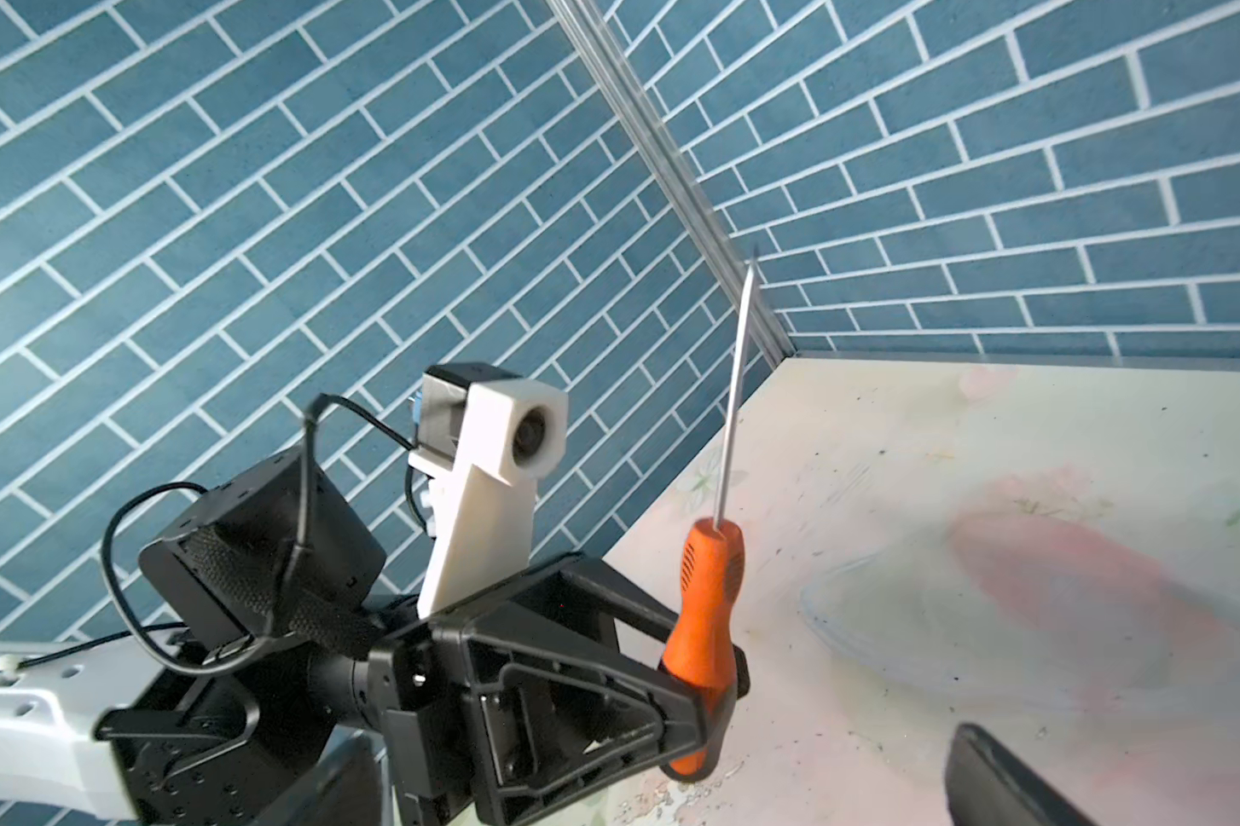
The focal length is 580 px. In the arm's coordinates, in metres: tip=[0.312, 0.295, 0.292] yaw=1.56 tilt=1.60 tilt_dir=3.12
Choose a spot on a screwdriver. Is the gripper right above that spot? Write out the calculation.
Screwdriver: at (700, 659)
Spot straight below the gripper: below the picture
Error right in the picture ≈ -0.014 m
Error up in the picture ≈ 0.066 m
Picture right, in the arm's axes = (cos(yaw), sin(yaw)) = (cos(1.56), sin(1.56)) = (0.011, 1.000)
Picture up, in the arm's axes = (-sin(yaw), cos(yaw)) = (-1.000, 0.011)
Move = error right * picture right + error up * picture up = -0.014 * (0.011, 1.000) + 0.066 * (-1.000, 0.011) = (-0.066, -0.013) m
New position = tip + move = (0.312, 0.295) + (-0.066, -0.013) = (0.246, 0.282) m
Distance to move = sqrt((-0.066)^2 + (-0.013)^2) = 0.067 m
Lined up (within 0.02 m)? 0.067 >= 0.02, so no
